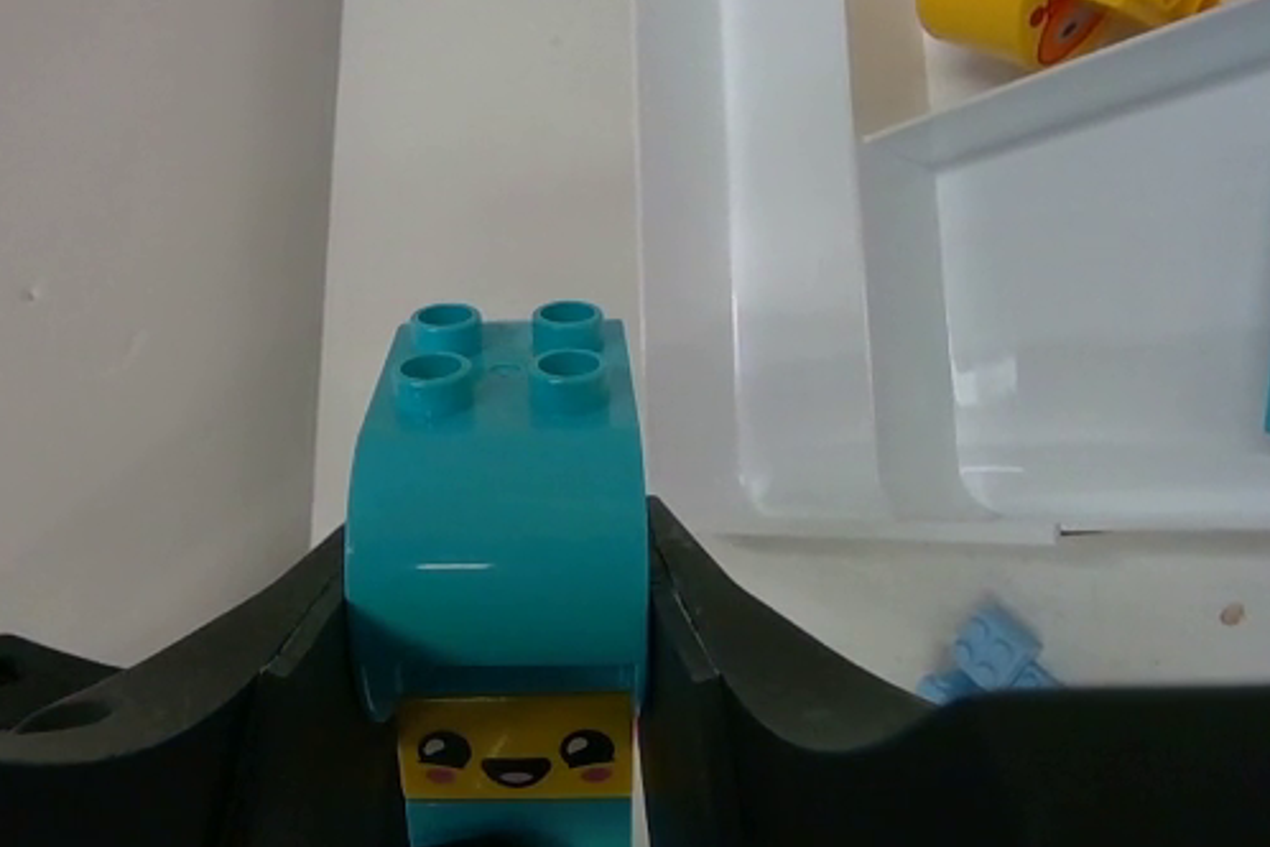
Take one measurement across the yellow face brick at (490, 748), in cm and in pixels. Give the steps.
Actual size ≈ 2.8 cm
Endpoints: (398, 750), (630, 745)
Apparent size = √((630 - 398)² + (750 - 745)²) = 232 px
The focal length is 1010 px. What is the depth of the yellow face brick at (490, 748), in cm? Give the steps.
Depth = focal length · actual size / apparent size = 1010 · 2.8 / 232 = 12.2 cm
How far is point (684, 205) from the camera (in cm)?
33.9
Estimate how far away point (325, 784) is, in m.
0.091
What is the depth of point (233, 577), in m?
0.711
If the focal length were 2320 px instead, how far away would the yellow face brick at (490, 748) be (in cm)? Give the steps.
Depth = focal length · actual size / apparent size = 2320 · 2.8 / 232 = 28.0 cm
